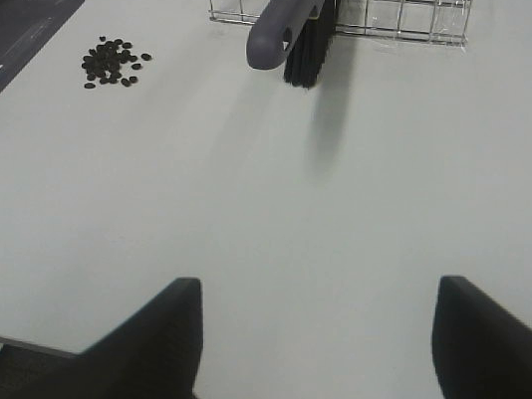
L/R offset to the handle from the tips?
Best guess: 0.8 centimetres to the left.
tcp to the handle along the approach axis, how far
The handle: 31.1 centimetres.
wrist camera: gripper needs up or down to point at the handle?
In the picture, up.
